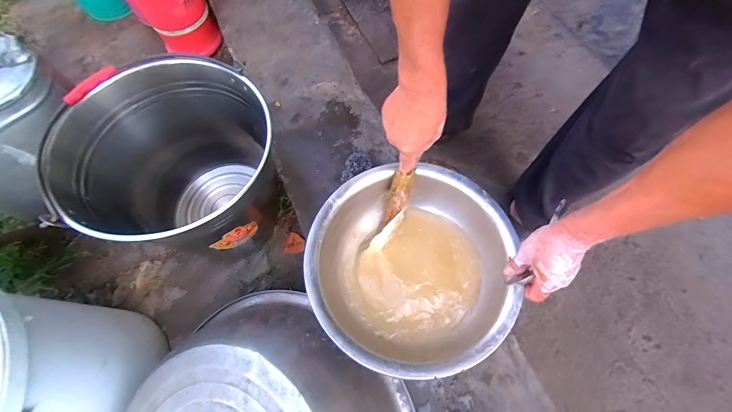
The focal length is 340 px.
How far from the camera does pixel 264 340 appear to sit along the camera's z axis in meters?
0.477

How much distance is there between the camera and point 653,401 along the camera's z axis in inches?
29.80

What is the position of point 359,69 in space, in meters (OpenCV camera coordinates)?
(-0.021, -0.474, 1.164)

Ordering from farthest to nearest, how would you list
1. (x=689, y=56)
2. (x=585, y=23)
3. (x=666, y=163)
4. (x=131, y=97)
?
(x=585, y=23) → (x=131, y=97) → (x=689, y=56) → (x=666, y=163)

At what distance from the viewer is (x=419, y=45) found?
1.141 feet

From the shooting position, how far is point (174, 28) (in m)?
0.898

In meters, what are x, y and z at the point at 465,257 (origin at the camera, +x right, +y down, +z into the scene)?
(0.172, 0.089, 0.581)

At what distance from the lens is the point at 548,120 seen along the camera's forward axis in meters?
1.050

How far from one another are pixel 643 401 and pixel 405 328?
64.4 centimetres

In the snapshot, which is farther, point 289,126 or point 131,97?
point 289,126

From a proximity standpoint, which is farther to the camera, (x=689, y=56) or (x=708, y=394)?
(x=708, y=394)

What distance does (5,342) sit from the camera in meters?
0.389

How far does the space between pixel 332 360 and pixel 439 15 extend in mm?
453

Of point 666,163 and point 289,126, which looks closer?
point 666,163

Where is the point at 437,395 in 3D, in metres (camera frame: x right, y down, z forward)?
(0.113, 0.301, 0.534)

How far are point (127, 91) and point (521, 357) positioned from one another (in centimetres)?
80.2

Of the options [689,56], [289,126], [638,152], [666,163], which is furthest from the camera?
[289,126]

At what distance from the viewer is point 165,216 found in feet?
2.449

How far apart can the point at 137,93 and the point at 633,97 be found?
2.625ft

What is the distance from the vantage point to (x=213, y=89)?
0.618 m

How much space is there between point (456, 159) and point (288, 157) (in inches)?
20.36

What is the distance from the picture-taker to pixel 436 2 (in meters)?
0.324

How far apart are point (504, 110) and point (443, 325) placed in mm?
782
